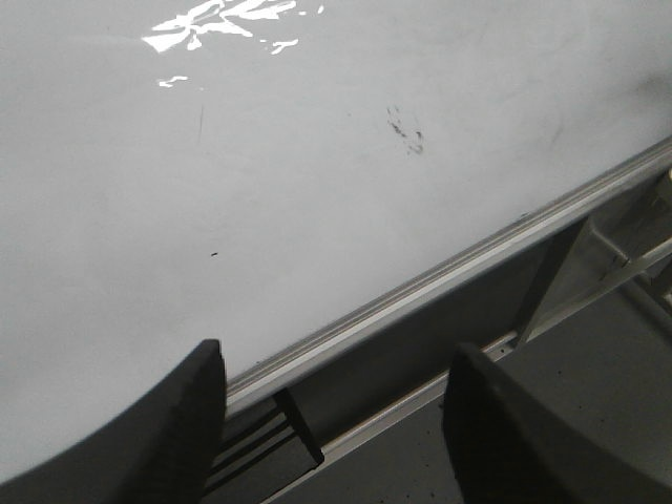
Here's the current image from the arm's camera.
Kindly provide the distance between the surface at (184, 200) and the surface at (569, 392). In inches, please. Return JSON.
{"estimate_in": 42.2}
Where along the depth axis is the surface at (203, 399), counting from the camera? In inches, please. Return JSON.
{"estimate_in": 3.7}
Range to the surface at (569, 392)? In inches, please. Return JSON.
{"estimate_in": 42.7}
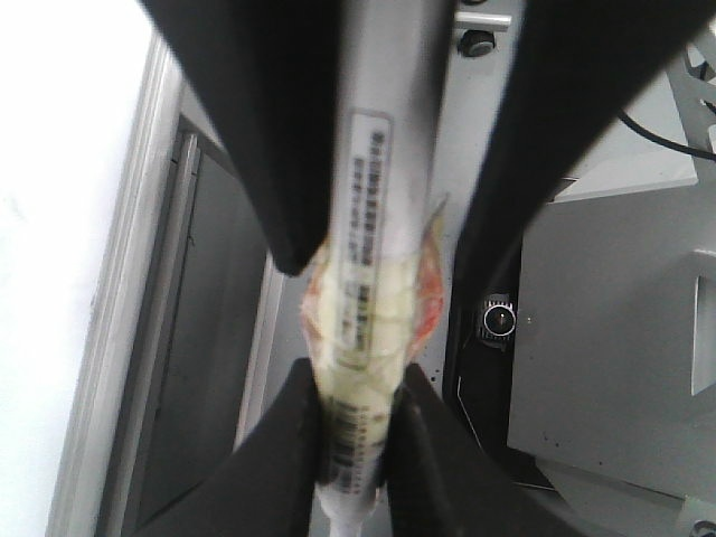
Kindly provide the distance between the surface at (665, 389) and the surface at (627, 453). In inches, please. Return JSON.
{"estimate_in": 3.4}
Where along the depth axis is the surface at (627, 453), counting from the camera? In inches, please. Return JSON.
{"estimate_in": 22.3}
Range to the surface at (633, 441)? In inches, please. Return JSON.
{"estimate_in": 22.0}
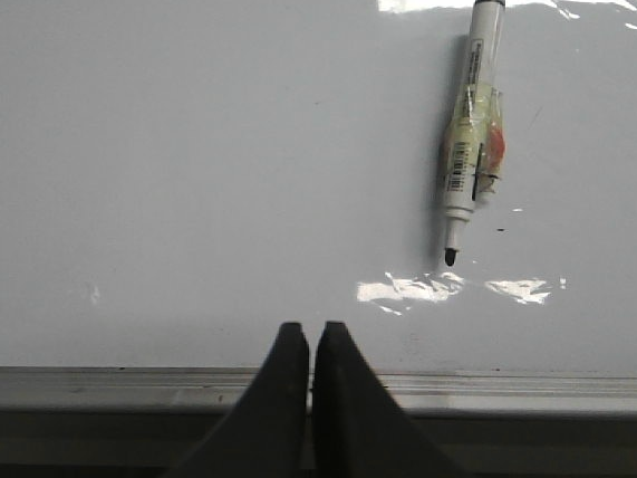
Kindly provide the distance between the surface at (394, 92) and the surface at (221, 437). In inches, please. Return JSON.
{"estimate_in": 9.4}
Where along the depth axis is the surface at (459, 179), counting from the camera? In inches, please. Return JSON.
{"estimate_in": 9.9}
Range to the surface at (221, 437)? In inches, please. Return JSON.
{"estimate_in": 2.9}
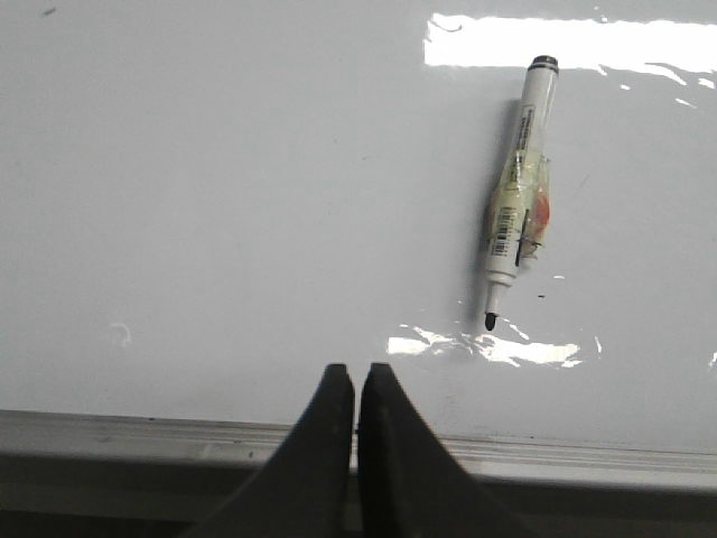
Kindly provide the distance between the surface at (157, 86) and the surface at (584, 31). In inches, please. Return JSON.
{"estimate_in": 9.1}
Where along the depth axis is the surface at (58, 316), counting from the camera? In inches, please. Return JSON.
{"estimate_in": 10.5}
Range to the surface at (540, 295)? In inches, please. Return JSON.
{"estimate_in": 10.7}
